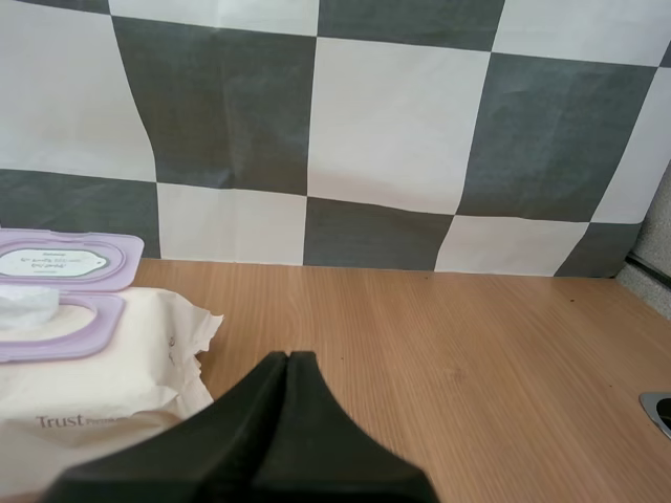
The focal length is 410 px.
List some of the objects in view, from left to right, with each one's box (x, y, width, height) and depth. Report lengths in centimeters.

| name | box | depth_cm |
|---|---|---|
| black and white checkered sheet | [0, 0, 671, 277] | 39.4 |
| white wet wipes pack | [0, 288, 222, 209] | 19.0 |

